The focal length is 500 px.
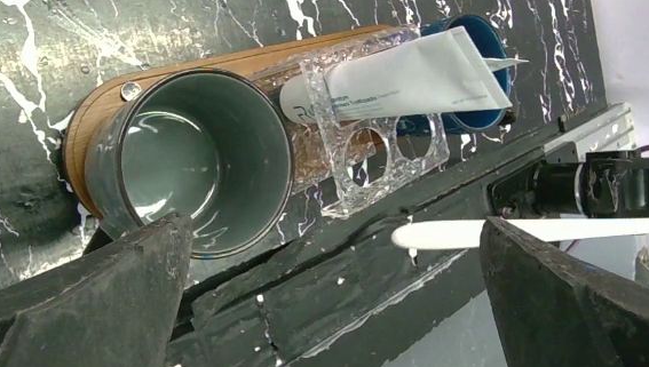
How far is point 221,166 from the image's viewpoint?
0.31m

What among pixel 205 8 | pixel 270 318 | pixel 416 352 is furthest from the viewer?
pixel 416 352

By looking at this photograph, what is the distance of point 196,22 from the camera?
1.144 ft

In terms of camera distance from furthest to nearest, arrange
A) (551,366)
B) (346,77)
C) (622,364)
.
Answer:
(346,77) → (551,366) → (622,364)

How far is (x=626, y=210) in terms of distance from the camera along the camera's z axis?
0.45 m

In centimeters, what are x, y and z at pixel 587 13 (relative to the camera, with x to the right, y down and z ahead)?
(38.5, -24.9, 69.7)

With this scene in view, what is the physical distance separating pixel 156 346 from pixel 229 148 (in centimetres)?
18.5

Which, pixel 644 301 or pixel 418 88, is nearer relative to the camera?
pixel 644 301

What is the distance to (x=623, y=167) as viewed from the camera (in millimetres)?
471

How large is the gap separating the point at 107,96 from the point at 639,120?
30.60 inches

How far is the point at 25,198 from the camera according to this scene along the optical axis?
0.29 m

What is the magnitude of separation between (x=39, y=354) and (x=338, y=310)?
36.5cm

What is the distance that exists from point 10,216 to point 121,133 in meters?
0.13

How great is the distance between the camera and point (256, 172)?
28.2 cm

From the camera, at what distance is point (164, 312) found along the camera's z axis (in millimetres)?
130

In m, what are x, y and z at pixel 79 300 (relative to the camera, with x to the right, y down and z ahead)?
(-0.043, 0.021, 0.089)

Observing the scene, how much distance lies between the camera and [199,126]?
303mm

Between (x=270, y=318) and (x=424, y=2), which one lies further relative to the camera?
(x=424, y=2)

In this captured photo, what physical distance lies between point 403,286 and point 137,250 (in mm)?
386

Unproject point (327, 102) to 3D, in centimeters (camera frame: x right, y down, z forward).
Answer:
(0.2, -4.7, 28.2)

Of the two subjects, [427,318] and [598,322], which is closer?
[598,322]

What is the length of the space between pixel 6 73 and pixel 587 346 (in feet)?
1.03

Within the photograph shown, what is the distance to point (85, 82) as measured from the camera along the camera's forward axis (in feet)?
1.01
